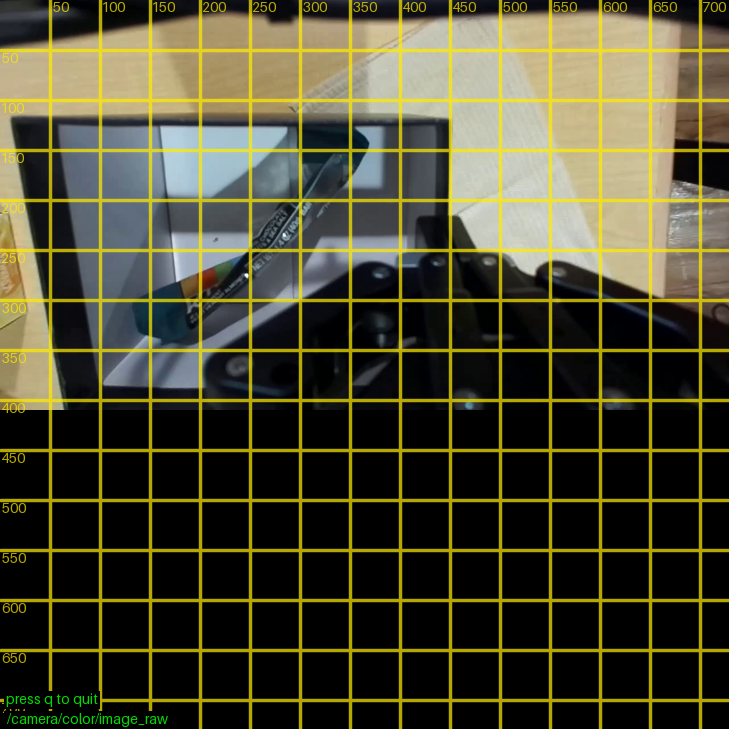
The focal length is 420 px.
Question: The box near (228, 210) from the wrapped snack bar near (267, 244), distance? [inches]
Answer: About 2.5 inches, straight-line.

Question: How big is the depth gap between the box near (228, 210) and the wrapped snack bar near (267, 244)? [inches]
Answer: It's 2.0 inches farther away.

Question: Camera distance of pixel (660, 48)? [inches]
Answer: The depth is 16.1 inches.

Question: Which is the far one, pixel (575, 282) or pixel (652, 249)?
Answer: Pixel (652, 249) is the more distant one.

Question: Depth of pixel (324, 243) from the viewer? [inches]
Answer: Pixel (324, 243) sits about 10.6 inches away.

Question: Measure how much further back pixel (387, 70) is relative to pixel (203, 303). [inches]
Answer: Just about 7.7 inches.

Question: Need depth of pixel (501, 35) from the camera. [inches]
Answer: Pixel (501, 35) sits about 15.5 inches away.

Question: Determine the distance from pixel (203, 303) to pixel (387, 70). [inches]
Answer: Roughly 11.1 inches.

